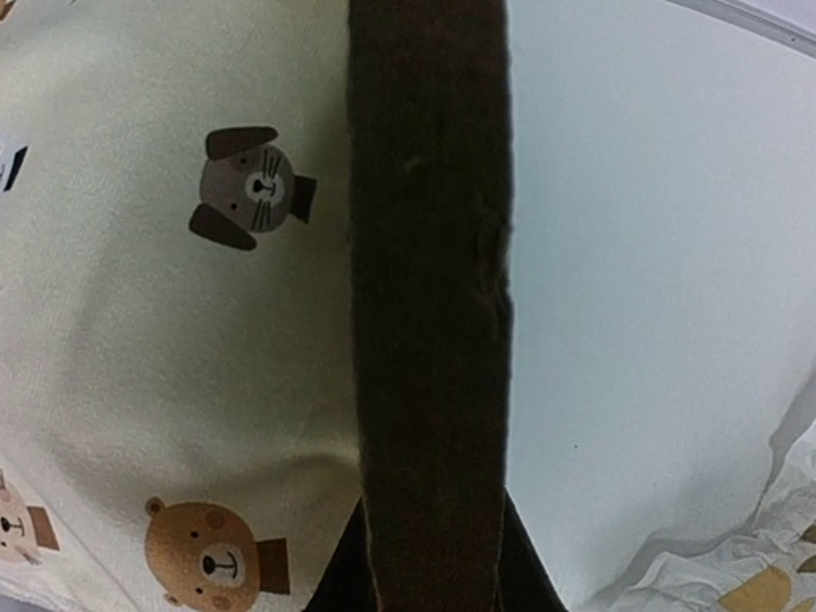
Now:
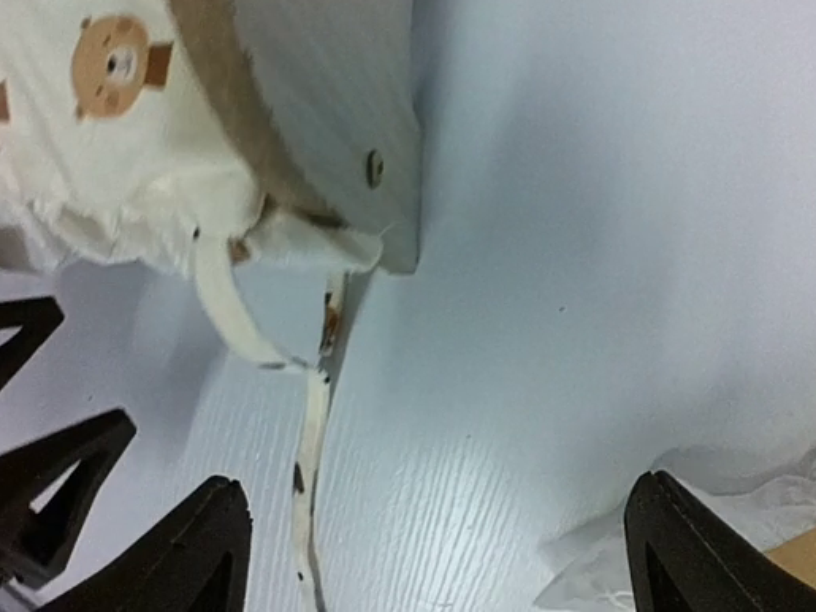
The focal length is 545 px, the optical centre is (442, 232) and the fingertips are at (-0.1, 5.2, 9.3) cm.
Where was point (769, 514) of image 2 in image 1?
[728, 565]
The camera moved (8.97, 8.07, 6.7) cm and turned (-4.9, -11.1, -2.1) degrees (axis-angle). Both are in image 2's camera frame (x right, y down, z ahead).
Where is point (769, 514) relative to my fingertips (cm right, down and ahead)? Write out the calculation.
Same point in image 1: (728, 565)
Lens distortion: too large to triangulate
Depth by eye ≈ 19.0 cm
Right of the camera ≈ 14.5 cm
Down from the camera ≈ 12.5 cm
Offset = (right, down, depth) - fingertips = (14.5, 12.5, 19.0) - (-0.1, 5.2, 9.3) = (14.6, 7.3, 9.7) cm
Would the fingertips close on that exact spot? no
